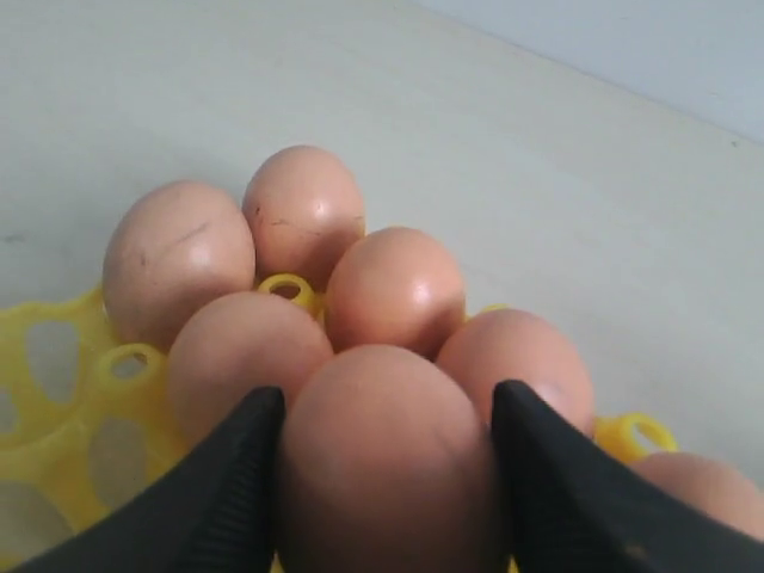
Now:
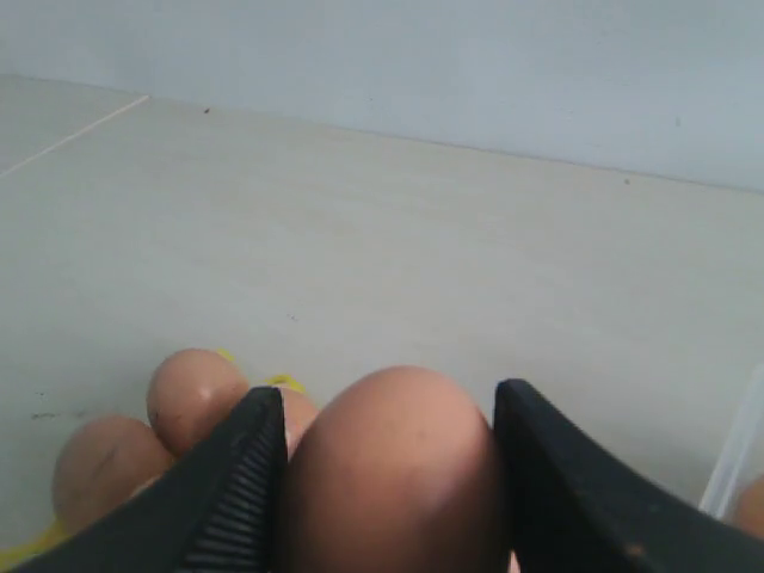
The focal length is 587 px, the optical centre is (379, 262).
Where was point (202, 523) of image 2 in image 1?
on the gripper
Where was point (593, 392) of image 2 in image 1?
[682, 376]
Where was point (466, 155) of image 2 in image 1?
[547, 66]
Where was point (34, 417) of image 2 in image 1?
out of view
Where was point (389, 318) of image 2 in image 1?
[432, 224]
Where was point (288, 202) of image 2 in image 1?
[324, 62]
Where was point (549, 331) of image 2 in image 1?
[631, 290]
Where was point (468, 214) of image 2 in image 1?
[543, 131]
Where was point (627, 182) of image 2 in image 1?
[736, 144]
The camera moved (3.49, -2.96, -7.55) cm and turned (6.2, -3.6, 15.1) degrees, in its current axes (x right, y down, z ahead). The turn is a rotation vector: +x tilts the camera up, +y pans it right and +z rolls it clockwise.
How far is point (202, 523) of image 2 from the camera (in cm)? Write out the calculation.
Same point in image 1: it moves with the camera, so can't triangulate
Depth by eye ~ 7.2 cm
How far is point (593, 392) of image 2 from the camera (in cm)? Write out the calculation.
Same point in image 1: (682, 376)
Lens distortion: small
Corrected for the turn = (682, 376) rotated by (-6.2, 3.6, -15.1) degrees = (766, 355)
Disparity in x = 766 - 593 = 173 px
Pixels from centre = 766 - 379 = 387 px
Depth = (focal length * move right - pixels from centre * move ahead) / disparity = (587 * 3.49 - 387 * (-7.55)) / 173 = (2048.63 - (-2921.85)) / 173 = 4970.48 / 173 = 28.7 cm
